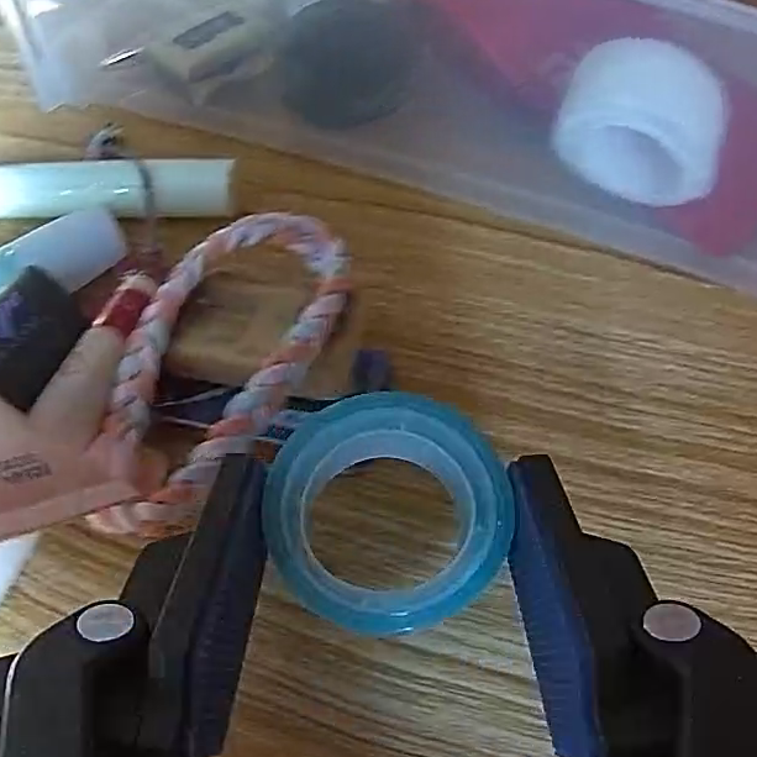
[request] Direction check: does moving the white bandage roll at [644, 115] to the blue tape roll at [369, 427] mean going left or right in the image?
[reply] Left
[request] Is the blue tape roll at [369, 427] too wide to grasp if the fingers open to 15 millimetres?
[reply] Yep
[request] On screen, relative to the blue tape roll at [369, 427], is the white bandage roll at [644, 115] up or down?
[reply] Up
